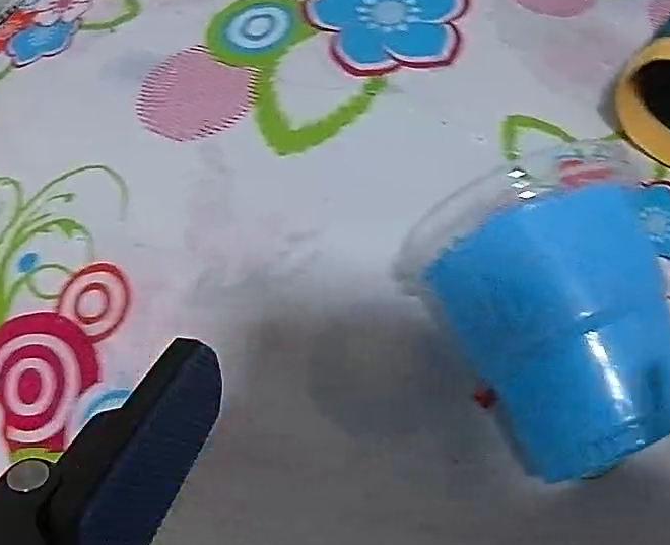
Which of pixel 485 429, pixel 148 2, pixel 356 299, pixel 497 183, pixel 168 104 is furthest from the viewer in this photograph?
pixel 148 2

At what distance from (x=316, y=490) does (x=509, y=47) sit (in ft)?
0.725

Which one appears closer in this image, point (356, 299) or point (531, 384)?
point (531, 384)

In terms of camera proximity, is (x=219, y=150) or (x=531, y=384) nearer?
(x=531, y=384)

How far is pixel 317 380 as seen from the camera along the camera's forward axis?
20.3 cm

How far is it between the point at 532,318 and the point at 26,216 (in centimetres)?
20.2

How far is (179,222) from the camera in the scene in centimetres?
23.6

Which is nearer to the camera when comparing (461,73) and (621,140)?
(621,140)

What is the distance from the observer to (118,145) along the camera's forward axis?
257mm

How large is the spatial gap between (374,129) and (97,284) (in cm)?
12.9

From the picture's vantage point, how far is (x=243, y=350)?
0.685 ft

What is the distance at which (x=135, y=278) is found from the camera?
22.4cm

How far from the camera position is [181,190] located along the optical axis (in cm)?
24.3

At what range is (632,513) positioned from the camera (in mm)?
171

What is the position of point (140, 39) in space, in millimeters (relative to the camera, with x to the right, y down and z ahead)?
(-104, -113, 293)

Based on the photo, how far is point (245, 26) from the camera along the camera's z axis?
29.4cm

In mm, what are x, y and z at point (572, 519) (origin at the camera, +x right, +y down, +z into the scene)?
(68, 79, 173)

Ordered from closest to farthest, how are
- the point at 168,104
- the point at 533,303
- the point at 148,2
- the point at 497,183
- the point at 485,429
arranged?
the point at 533,303
the point at 485,429
the point at 497,183
the point at 168,104
the point at 148,2

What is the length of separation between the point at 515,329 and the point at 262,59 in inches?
7.39

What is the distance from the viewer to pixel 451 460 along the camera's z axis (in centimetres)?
18.6

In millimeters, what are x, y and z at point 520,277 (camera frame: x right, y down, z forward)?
(46, 2, 153)

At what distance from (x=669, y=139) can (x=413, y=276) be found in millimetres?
133

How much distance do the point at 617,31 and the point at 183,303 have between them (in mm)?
253
